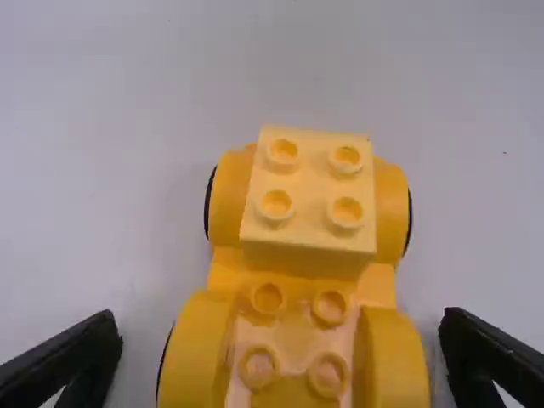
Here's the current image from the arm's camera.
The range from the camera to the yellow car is 6.7cm.
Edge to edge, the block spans 3.1cm.
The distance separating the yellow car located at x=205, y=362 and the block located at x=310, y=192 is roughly 4.5cm.
